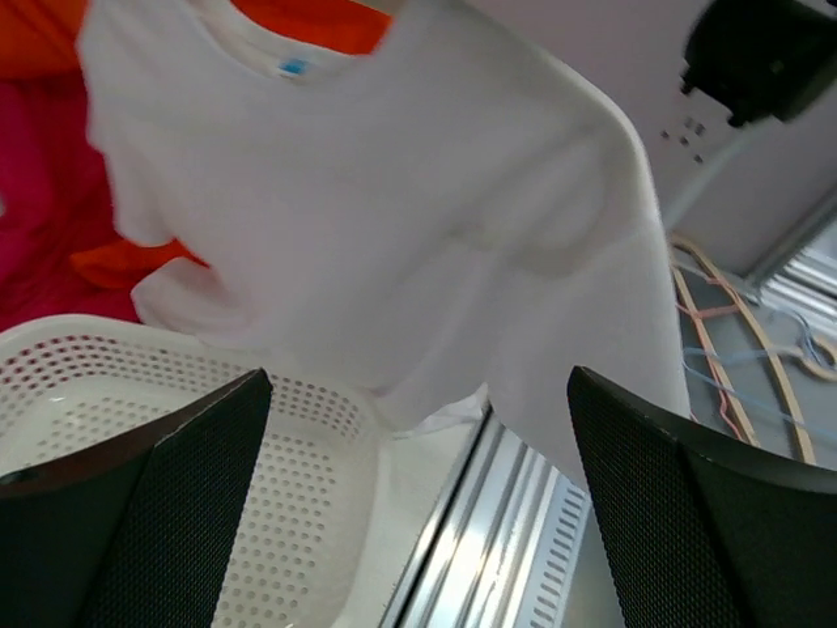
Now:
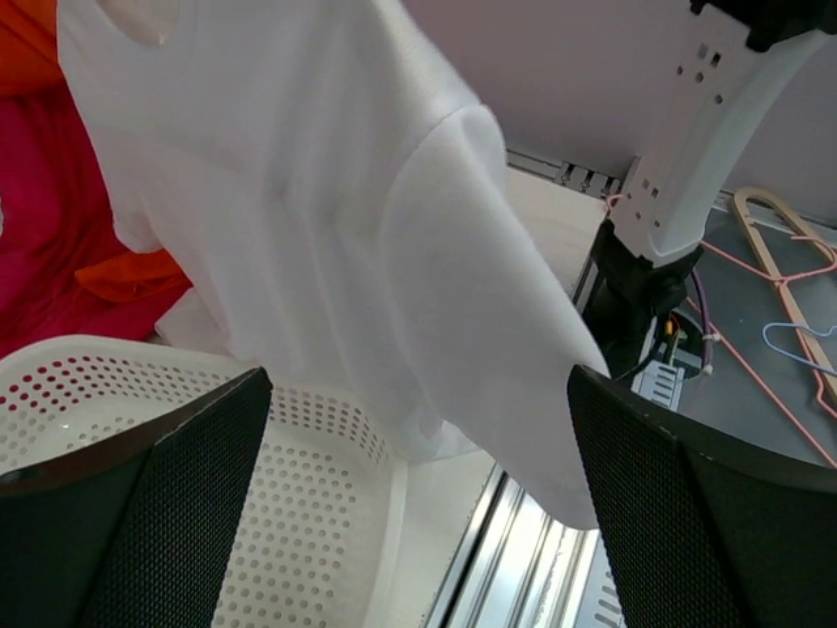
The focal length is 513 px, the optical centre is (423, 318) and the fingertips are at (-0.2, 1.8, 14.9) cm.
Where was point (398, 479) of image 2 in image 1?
[382, 469]
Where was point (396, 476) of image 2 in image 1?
[381, 466]
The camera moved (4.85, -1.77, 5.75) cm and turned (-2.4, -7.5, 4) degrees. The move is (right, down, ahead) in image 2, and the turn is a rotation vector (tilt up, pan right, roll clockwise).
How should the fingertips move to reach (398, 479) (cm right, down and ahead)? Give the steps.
In image 1: (382, 469)
Lens distortion: small
Without the rotation = (382, 469) rotated by (2.4, 7.5, -4) degrees = (459, 446)
Shift in x = 459 - 398 = 61 px
Pixels from centre = 459 - 423 = 36 px
Depth = (focal length * move right - pixels from centre * move ahead) / shift = (513 * 4.85 - 36 * 5.75) / 61 = (2488.05 - 207) / 61 = 2281.05 / 61 = 37.4 cm
Right of the camera = (x - centre x) * depth / focal length = (398 - 423) * 37.4 / 513 = -1.8 cm
Down from the camera = (y - centre y) * depth / focal length = (479 - 318) * 37.4 / 513 = 11.7 cm
Offset = (right, down, depth) - fingertips = (-1.8, 11.7, 37.4) - (-0.2, 1.8, 14.9) = (-1.6, 9.9, 22.5) cm
Between the fingers? no
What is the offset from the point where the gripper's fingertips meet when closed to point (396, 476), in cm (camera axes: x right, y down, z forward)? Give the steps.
In image 1: (381, 466)
Lens distortion: small
Without the rotation = (381, 466) rotated by (2.4, 7.5, -4) degrees = (458, 443)
Shift in x = 458 - 396 = 62 px
Pixels from centre = 458 - 423 = 35 px
Depth = (focal length * move right - pixels from centre * move ahead) / shift = (513 * 4.85 - 35 * 5.75) / 62 = (2488.05 - 201.25) / 62 = 2286.8 / 62 = 36.9 cm
Right of the camera = (x - centre x) * depth / focal length = (396 - 423) * 36.9 / 513 = -1.9 cm
Down from the camera = (y - centre y) * depth / focal length = (476 - 318) * 36.9 / 513 = 11.4 cm
Offset = (right, down, depth) - fingertips = (-1.9, 11.4, 36.9) - (-0.2, 1.8, 14.9) = (-1.7, 9.6, 22.0) cm
Between the fingers? no
